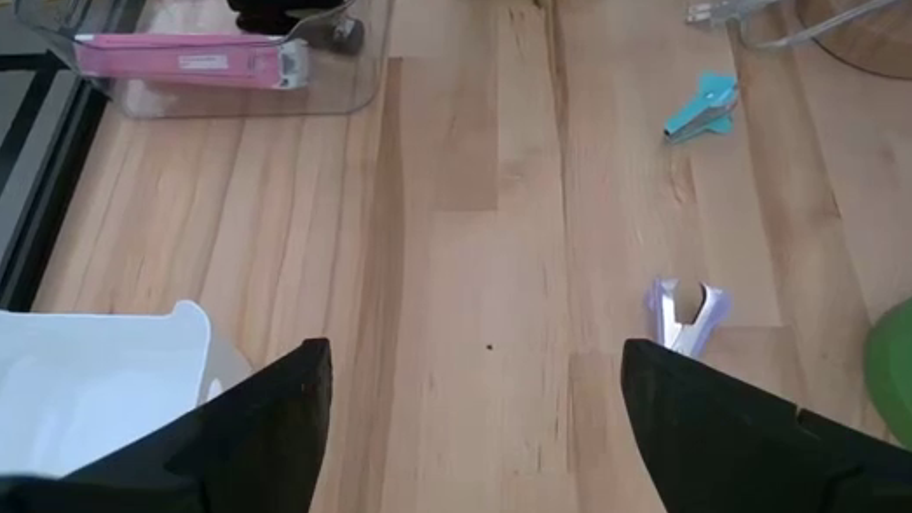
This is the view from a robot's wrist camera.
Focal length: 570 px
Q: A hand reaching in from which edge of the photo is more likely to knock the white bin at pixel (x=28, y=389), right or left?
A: left
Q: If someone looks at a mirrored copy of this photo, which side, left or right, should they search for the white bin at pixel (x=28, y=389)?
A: right
